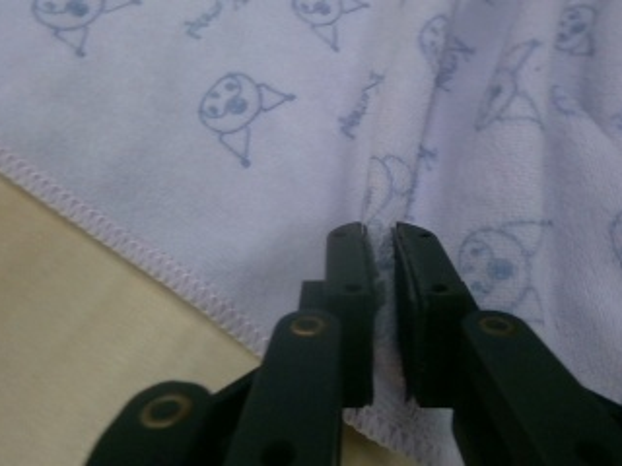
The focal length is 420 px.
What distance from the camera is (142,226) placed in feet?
0.368

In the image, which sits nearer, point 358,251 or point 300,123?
point 358,251

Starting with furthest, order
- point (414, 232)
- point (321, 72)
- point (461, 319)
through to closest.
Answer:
point (321, 72), point (414, 232), point (461, 319)

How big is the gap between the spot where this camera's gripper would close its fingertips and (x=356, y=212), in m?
0.017

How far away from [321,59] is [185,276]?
9.9 centimetres

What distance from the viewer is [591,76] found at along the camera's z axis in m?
0.181

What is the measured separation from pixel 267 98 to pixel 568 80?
137 millimetres

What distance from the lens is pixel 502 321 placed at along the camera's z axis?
69 millimetres

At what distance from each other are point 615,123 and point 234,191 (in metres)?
0.161

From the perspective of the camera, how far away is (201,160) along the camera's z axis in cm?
12.6

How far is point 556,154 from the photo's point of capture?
0.158 metres

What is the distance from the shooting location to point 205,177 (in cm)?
12.4

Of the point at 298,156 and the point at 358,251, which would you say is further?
the point at 298,156

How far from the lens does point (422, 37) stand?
15.7cm

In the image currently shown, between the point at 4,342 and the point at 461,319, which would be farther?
the point at 4,342

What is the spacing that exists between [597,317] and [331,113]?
0.106m

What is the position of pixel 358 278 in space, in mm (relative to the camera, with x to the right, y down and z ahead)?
(9, 9, 82)

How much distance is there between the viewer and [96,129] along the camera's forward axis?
124mm

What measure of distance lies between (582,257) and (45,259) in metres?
0.165

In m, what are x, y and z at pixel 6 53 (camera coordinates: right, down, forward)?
(-0.093, -0.055, 0.134)

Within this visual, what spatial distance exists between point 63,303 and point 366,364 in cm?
9.4

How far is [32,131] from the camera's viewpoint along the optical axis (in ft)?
0.393

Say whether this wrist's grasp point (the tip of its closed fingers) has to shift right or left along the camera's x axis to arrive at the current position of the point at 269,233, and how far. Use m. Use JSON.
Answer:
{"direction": "left", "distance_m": 0.028}

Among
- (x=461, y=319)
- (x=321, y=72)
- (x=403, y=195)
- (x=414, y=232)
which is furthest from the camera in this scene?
(x=321, y=72)

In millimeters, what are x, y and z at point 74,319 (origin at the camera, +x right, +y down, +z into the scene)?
(-67, 25, 124)

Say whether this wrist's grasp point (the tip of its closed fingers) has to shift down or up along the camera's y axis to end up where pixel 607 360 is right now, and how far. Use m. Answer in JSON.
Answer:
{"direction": "down", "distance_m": 0.029}

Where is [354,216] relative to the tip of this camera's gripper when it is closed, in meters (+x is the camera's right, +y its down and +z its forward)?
(-0.004, -0.012, 0.009)
